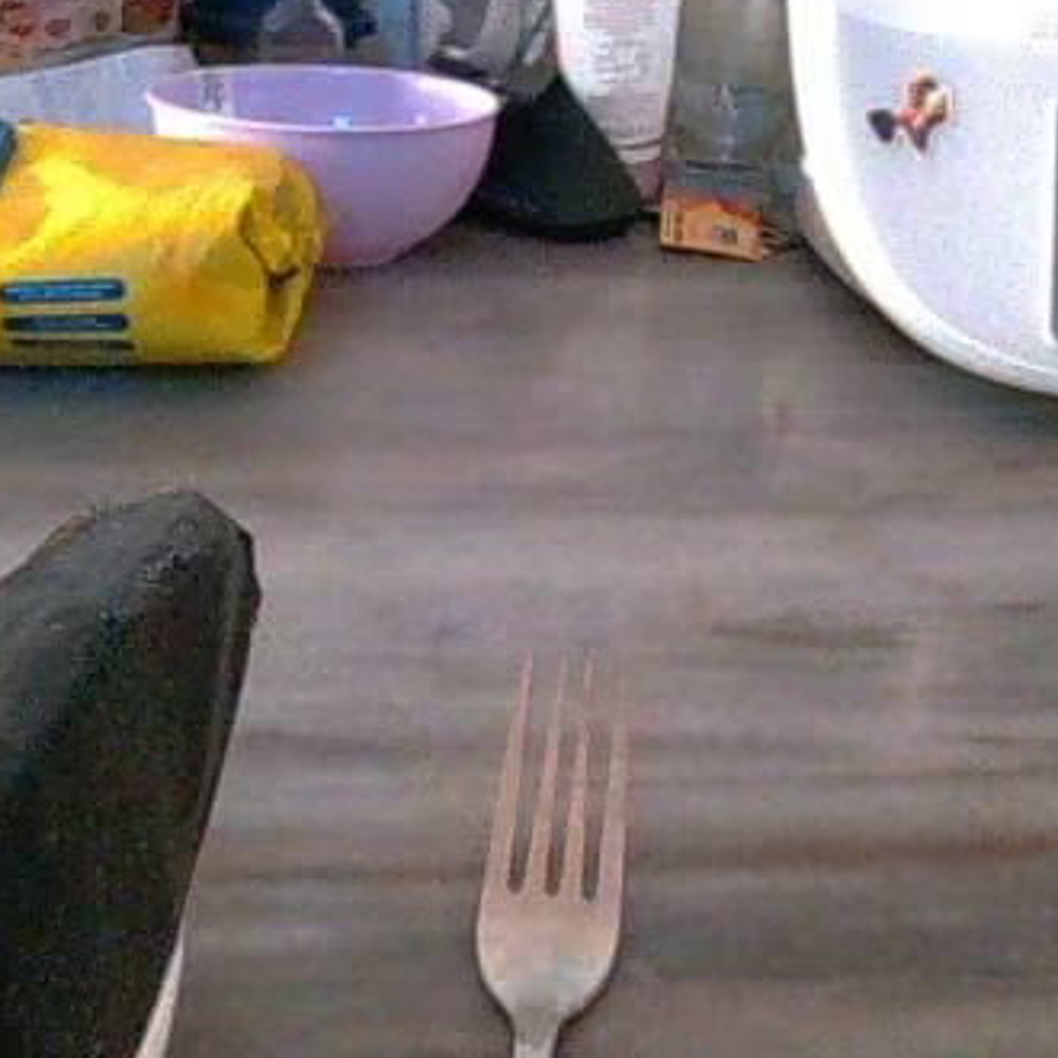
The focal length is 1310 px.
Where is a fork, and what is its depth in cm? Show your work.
Pixel: (540, 963)
Edge pixels: (478, 977), (606, 985)
Apparent size = sqrt((606 - 478)^2 + (985 - 977)^2) = 128 px
True size: about 1.9 cm
Distance from the camera = focal length * true size / apparent size = 1310 * 1.9 / 128 = 19.4 cm
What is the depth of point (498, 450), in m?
0.369
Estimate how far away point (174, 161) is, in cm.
38.7
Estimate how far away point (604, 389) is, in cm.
41.6
